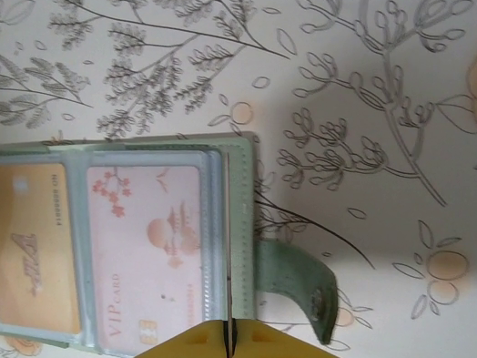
Q: If a plate must go to the right of both the tan-orange card at pixel (26, 259) and the pale pink card at pixel (150, 249) in the image, which one must it go beside, the pale pink card at pixel (150, 249) or the tan-orange card at pixel (26, 259)? Format: JSON
A: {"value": "the pale pink card"}
Q: As the wrist camera sees it, which direction, right or left, brings the gripper toward contact with the tan-orange card at pixel (26, 259)? Format: JSON
A: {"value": "left"}
